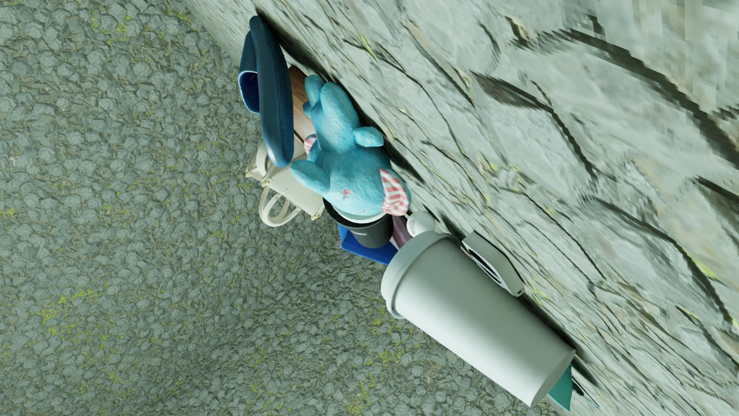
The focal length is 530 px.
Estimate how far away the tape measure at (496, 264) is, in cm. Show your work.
Opposite edges: (467, 235), (523, 292)
Actual size across the view: about 8.3 cm
Apparent size = sqrt((523 - 467)^2 + (292 - 235)^2) = 80 px
Distance = focal length * actual size / apparent size = 530 * 8.3 / 80 = 55.0 cm
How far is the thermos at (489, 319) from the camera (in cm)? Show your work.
Opposite edges: (398, 253), (548, 394)
Actual size across the view: about 25.1 cm
Apparent size = sqrt((548 - 398)^2 + (394 - 253)^2) = 206 px
Distance = focal length * actual size / apparent size = 530 * 25.1 / 206 = 64.6 cm
